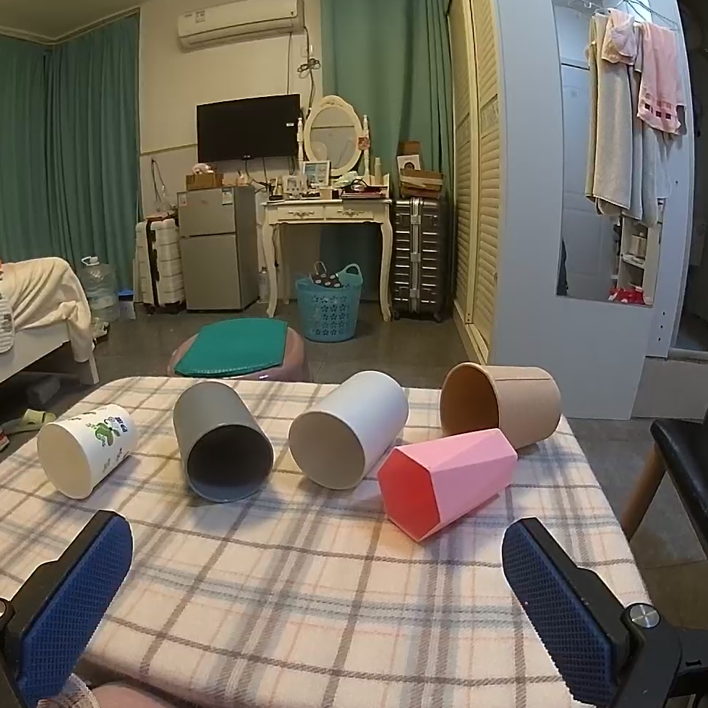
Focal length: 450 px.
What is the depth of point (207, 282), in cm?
280.4
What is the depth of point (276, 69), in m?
2.45
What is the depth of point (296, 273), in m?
2.87
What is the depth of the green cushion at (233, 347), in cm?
85.1
